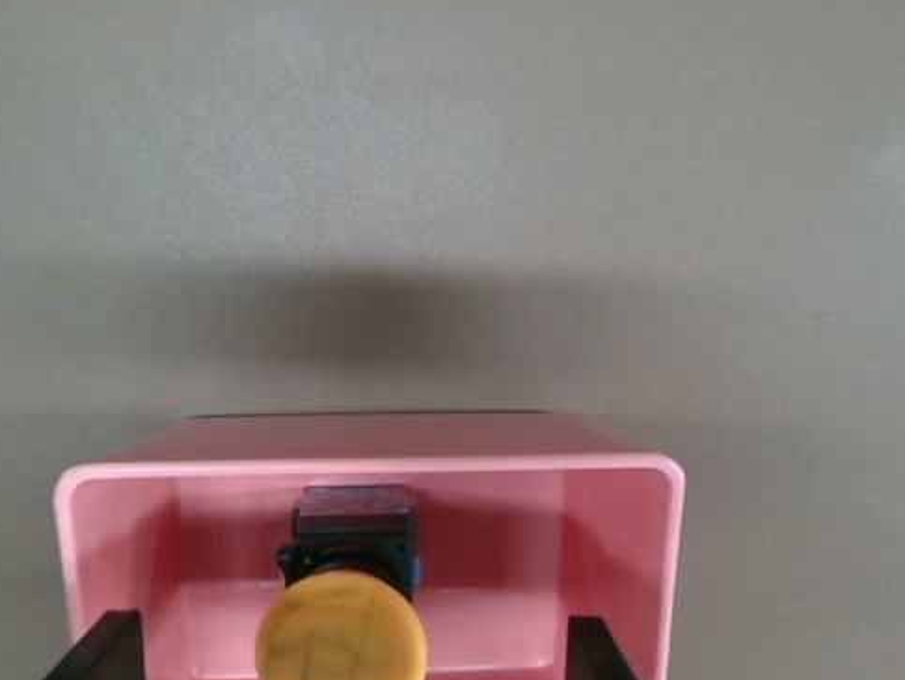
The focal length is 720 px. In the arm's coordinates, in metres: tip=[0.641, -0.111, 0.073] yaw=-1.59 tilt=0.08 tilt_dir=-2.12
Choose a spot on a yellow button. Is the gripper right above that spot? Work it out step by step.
Yellow button: pixel (339, 643)
Going straight down, the gripper lands at: (361, 634)
Offset right in the picture ≈ -0.005 m
Offset up in the picture ≈ 0.004 m
Picture right, in the arm's axes = (cos(yaw), sin(yaw)) = (cos(-1.59), sin(-1.59)) = (-0.019, -1.000)
Picture up, in the arm's axes = (-sin(yaw), cos(yaw)) = (1.000, -0.019)
Move = offset right * picture right + offset up * picture up = -0.005 * (-0.019, -1.000) + 0.004 * (1.000, -0.019) = (0.004, 0.005) m
New position = tip + move = (0.641, -0.111) + (0.004, 0.005) = (0.645, -0.106) m
Distance to move = sqrt(0.004^2 + 0.005^2) = 0.006 m
Lined up (within 0.02 m)? 0.006 < 0.02, so yes
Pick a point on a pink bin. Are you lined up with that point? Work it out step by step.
Pink bin: pixel (550, 522)
Going straight down, the gripper lands at: (361, 634)
Offset right in the picture ≈ 0.065 m
Offset up in the picture ≈ -0.005 m (as if seen from straight overhead; perspective puts the point's pixel above the landing spot)
Picture right, in the arm's axes = (cos(yaw), sin(yaw)) = (cos(-1.59), sin(-1.59)) = (-0.019, -1.000)
Picture up, in the arm's axes = (-sin(yaw), cos(yaw)) = (1.000, -0.019)
Move = offset right * picture right + offset up * picture up = 0.065 * (-0.019, -1.000) + (-0.005) * (1.000, -0.019) = (-0.006, -0.065) m
New position = tip + move = (0.641, -0.111) + (-0.006, -0.065) = (0.635, -0.176) m
Distance to move = sqrt((-0.006)^2 + (-0.065)^2) = 0.065 m
Lined up (within 0.02 m)? 0.065 >= 0.02, so no
